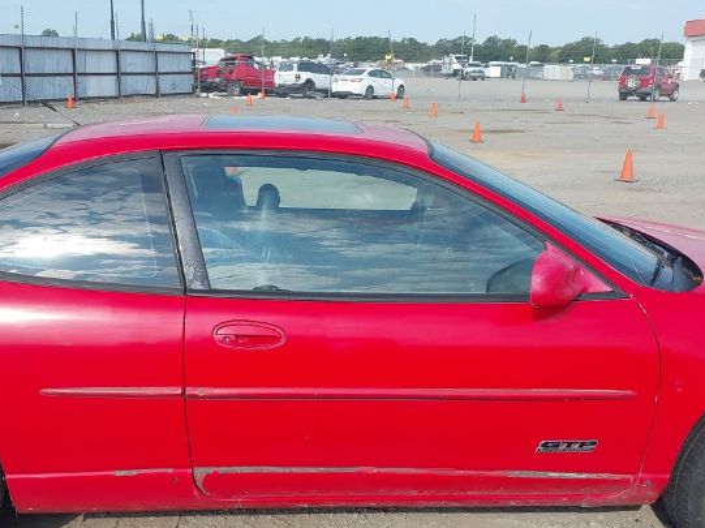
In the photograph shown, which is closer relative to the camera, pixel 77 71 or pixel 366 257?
pixel 366 257

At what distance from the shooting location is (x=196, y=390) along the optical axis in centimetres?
258

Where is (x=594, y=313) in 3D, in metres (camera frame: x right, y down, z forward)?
(0.79, 0.16, 2.75)

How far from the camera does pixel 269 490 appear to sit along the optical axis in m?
2.76

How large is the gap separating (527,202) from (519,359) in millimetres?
631

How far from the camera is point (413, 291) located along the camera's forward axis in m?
2.76

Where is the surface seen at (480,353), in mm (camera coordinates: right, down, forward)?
(408, 290, 2672)

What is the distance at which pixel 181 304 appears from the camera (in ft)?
8.56

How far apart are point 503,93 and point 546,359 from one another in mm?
46732

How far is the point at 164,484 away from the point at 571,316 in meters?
1.45

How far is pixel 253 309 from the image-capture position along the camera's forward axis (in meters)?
2.62

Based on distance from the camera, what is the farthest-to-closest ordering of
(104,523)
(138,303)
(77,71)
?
(77,71) → (104,523) → (138,303)

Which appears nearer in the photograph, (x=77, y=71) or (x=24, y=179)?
(x=24, y=179)

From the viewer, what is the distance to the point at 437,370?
2.66 meters

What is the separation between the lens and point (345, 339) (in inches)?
103

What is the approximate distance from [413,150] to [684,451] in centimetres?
141

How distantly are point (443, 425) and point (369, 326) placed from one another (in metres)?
0.41

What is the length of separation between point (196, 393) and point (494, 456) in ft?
3.34

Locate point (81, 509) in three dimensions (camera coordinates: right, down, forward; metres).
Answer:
(-0.93, 0.84, 2.76)

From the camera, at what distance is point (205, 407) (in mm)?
2602

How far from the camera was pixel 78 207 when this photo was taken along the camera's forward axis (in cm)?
274

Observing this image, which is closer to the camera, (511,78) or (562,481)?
(562,481)

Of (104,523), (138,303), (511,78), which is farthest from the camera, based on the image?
(511,78)
